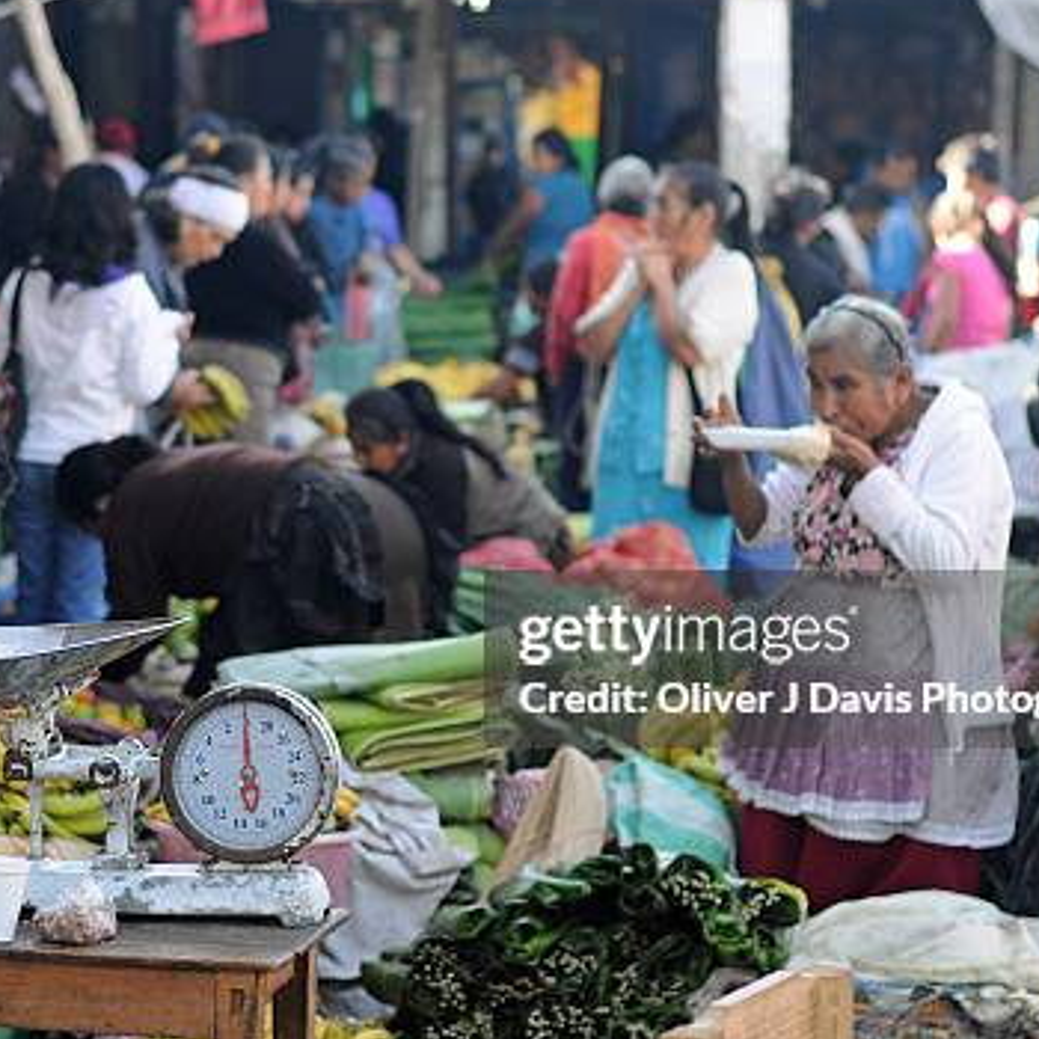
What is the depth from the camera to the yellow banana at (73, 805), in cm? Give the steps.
Edge pixels: (44, 805), (103, 803)
Real span parallel to the image plane ≈ 12.1 cm
Span in the image = √((103 − 44)² + (805 − 803)²) = 59 px
Focal length ≈ 3430 px
Depth = focal length × real span / span in the image = 3430 × 12.1 / 59 = 703.4 cm
